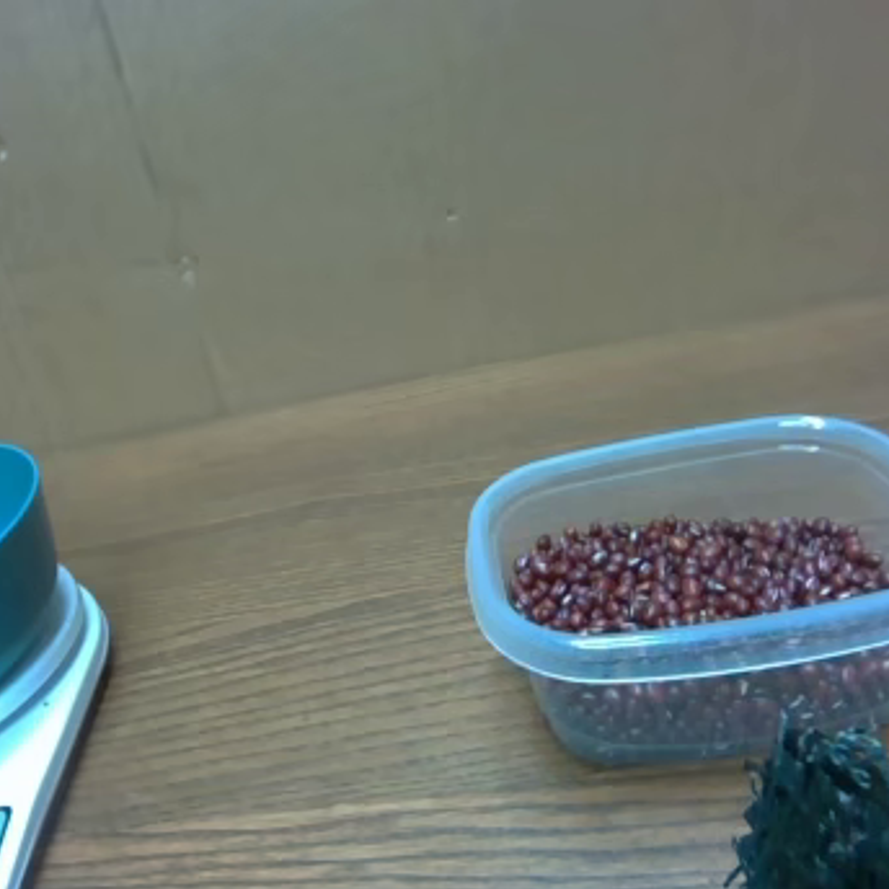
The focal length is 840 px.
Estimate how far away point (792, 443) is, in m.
0.324
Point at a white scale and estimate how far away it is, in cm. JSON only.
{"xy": [11, 737], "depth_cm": 34.5}
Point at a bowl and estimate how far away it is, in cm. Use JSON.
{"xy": [655, 696], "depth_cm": 26.1}
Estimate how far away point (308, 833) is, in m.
0.301
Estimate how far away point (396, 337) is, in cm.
61.5
